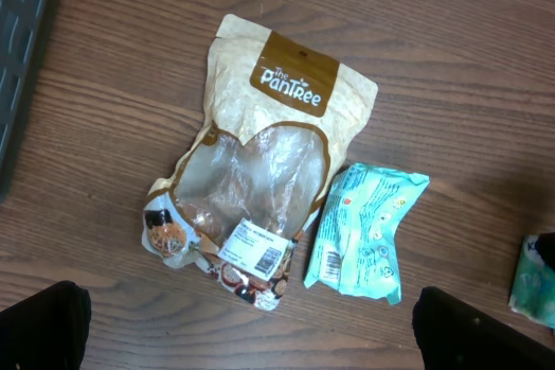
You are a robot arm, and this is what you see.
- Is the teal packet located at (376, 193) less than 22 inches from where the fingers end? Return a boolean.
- true
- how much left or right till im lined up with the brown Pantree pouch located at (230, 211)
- 0.6 inches left
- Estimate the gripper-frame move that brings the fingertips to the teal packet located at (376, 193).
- 4.2 inches right, 2.5 inches down, 7.1 inches forward
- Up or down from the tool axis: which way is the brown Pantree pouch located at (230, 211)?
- down
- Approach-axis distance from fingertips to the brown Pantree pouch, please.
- 6.5 inches
